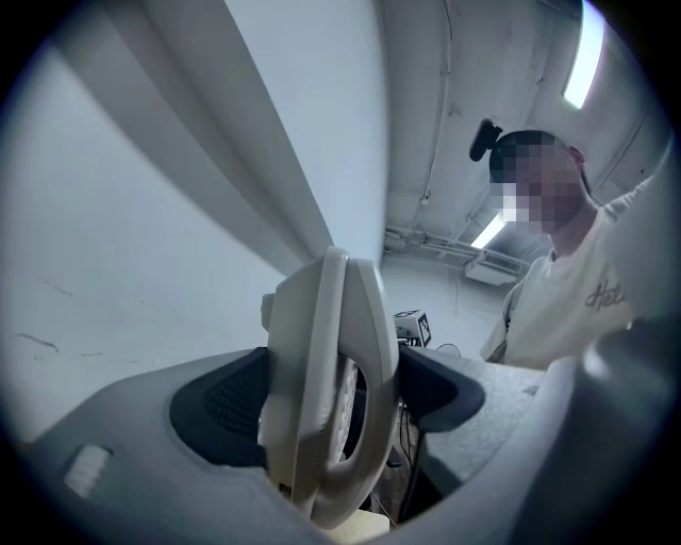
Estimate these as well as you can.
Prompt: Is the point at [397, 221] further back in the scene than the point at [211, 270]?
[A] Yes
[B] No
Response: [A] Yes

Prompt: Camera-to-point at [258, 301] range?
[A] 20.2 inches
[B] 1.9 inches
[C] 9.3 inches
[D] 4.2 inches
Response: [A] 20.2 inches

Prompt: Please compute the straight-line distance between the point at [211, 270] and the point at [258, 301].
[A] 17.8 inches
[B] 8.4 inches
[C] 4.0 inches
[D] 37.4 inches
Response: [B] 8.4 inches

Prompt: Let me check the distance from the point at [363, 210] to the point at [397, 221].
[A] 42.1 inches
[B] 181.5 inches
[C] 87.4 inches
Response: [C] 87.4 inches

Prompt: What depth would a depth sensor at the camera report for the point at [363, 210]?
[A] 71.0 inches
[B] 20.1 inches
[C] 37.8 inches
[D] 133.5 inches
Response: [C] 37.8 inches

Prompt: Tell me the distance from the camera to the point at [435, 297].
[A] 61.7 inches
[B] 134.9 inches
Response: [B] 134.9 inches

